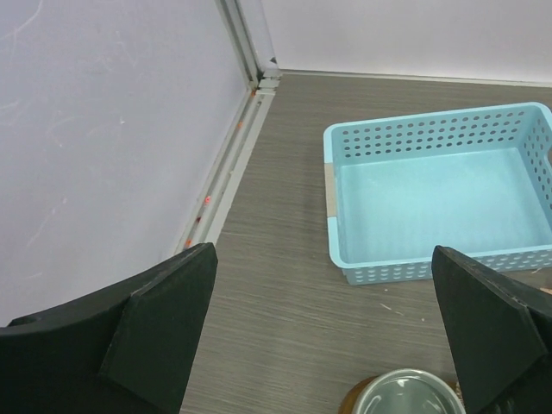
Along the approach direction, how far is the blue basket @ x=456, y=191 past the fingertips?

~27.2 cm

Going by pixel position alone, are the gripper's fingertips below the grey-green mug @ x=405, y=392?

no

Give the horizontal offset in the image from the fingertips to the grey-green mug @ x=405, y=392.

right 7.3 cm

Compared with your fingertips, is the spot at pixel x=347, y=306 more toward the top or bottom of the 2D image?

bottom

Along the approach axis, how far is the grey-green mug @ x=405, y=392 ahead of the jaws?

~0.6 cm

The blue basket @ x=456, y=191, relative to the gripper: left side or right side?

right

